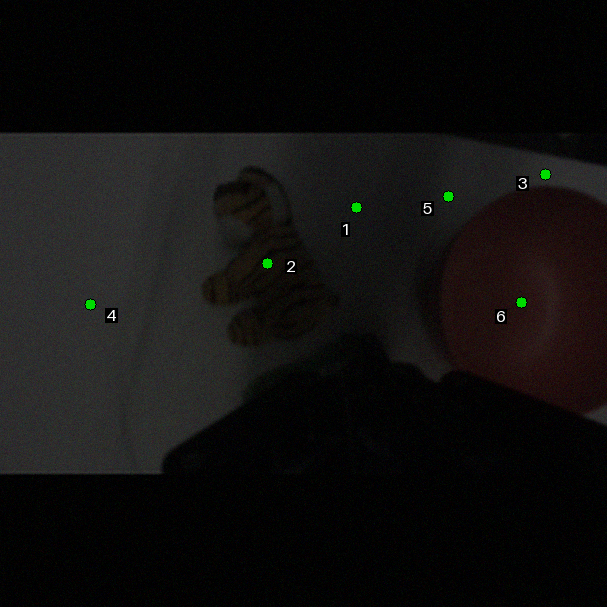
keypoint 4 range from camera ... 284 millimeters
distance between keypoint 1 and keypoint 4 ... 250 millimeters
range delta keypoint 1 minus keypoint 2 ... 64 millimeters
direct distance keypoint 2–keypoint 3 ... 286 millimeters
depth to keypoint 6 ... 311 millimeters
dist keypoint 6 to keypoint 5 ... 122 millimeters
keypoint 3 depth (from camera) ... 314 millimeters
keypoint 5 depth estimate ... 307 millimeters
